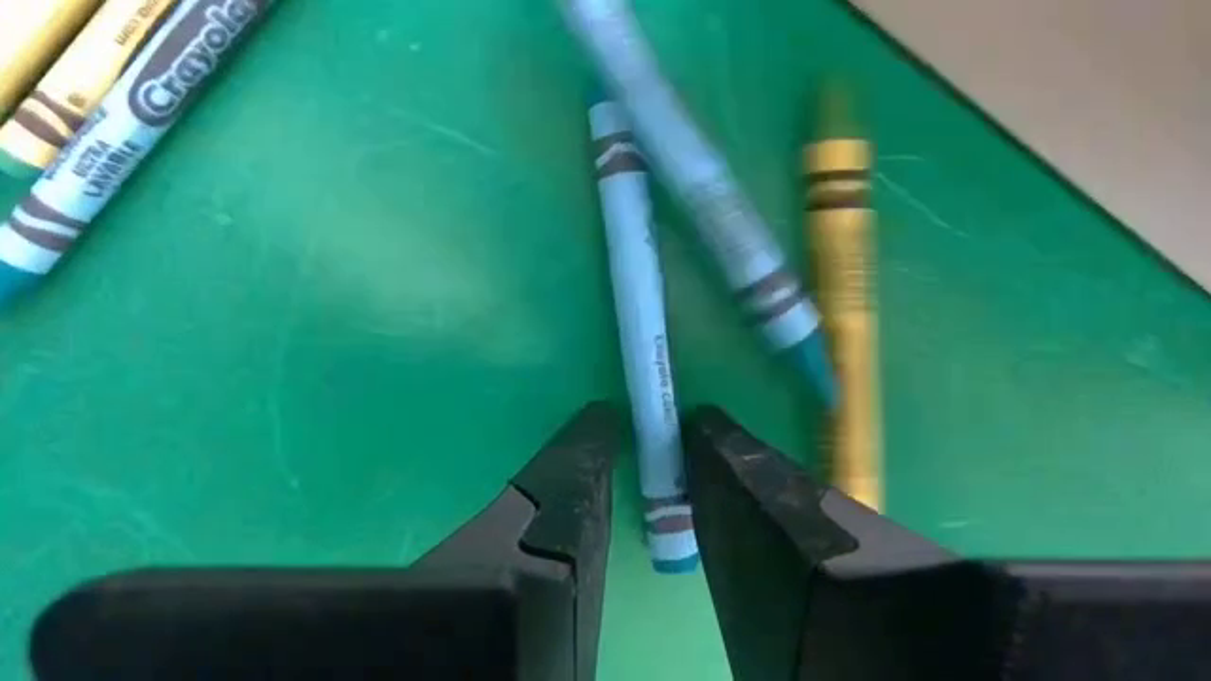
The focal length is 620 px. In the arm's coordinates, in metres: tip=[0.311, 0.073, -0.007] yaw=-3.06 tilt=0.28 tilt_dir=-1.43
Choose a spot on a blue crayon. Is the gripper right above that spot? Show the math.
Blue crayon: pixel (636, 277)
Spot straight below the gripper: (661, 439)
Error right in the picture ≈ -0.005 m
Error up in the picture ≈ 0.028 m
Picture right, in the arm's axes = (cos(yaw), sin(yaw)) = (cos(-3.06), sin(-3.06)) = (-0.997, -0.082)
Picture up, in the arm's axes = (-sin(yaw), cos(yaw)) = (0.082, -0.997)
Move = error right × picture right + error up × picture up = -0.005 × (-0.997, -0.082) + 0.028 × (0.082, -0.997) = (0.007, -0.028) m
New position = tip + move = (0.311, 0.073) + (0.007, -0.028) = (0.318, 0.045) m
Length of the move = √(0.007² + (-0.028)²) = 0.029 m
Lined up (within 0.02 m)? 0.029 ≥ 0.02, so no
